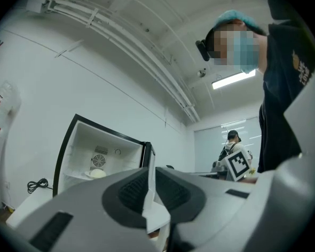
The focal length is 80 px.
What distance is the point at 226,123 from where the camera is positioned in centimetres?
213.1

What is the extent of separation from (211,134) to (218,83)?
154.8cm

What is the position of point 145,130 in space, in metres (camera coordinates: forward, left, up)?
(1.467, 0.221, -0.084)

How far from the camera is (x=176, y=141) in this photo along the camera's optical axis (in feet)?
7.255

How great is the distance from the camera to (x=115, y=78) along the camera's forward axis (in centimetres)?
120.4

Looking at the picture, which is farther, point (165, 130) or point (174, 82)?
point (165, 130)

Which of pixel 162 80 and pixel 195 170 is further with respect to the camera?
pixel 195 170

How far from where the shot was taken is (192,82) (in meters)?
2.352

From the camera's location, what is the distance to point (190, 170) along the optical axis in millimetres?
2267

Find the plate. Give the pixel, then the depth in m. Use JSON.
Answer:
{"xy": [97, 173], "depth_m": 0.316}

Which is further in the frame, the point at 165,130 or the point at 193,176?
the point at 165,130

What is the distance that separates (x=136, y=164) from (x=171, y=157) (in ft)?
5.258

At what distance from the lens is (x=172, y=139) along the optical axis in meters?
2.102

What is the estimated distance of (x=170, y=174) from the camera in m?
0.085

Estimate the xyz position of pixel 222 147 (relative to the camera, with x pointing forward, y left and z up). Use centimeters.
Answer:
(200.6, -192.9, -62.7)

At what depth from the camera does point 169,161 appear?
1.791 m

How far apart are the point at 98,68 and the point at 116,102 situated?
68.6 cm

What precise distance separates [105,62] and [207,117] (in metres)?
3.242
